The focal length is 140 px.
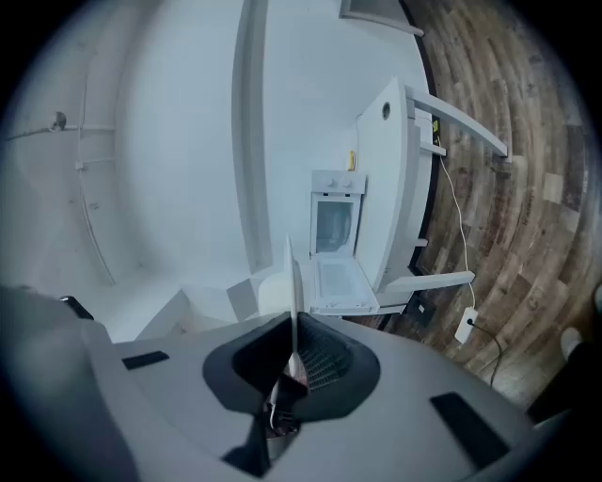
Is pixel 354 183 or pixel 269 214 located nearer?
pixel 354 183

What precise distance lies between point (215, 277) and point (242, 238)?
0.434m

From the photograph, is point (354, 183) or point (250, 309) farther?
point (250, 309)

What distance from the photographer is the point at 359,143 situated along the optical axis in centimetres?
64.3

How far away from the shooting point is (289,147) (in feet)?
2.798

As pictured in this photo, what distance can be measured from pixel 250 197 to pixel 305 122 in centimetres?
64.6

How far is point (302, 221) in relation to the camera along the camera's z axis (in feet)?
3.461

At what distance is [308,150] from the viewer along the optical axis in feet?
2.807

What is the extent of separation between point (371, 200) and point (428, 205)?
37.43 inches

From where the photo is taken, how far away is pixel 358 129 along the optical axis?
0.633 m

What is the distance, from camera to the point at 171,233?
988 mm

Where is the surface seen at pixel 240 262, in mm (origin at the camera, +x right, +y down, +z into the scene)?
(-473, 167, 1041)

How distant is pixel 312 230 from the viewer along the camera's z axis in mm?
713

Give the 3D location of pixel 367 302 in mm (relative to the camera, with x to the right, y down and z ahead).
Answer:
(231, 218, 450)

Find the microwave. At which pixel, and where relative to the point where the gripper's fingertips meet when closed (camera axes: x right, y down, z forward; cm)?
[335, 226], offset (22.7, -14.5, 80.1)

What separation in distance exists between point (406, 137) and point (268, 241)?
1056 mm

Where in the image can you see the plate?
(294, 282)

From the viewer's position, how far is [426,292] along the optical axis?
97.5cm

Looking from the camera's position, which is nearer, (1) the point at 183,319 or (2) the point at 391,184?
(2) the point at 391,184
